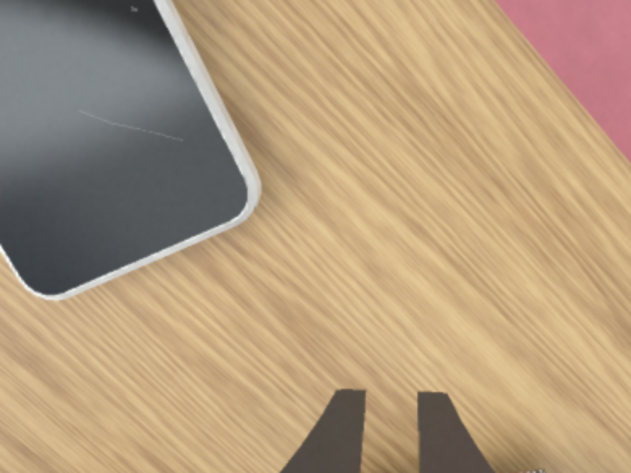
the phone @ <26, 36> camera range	18 cm
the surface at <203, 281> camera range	21 cm
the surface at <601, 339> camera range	20 cm
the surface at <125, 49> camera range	18 cm
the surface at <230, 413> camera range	22 cm
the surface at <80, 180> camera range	19 cm
